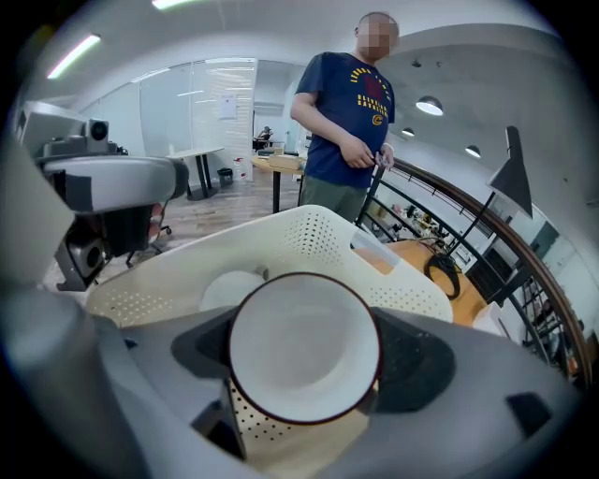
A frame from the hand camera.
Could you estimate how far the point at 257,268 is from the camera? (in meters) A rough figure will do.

0.22 m

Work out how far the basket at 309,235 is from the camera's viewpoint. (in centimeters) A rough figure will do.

25 cm

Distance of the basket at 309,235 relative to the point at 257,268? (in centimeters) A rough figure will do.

10 cm

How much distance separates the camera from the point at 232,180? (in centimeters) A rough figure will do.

241 cm

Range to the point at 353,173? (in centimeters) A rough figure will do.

55 cm

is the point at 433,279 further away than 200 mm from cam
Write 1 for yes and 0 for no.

1

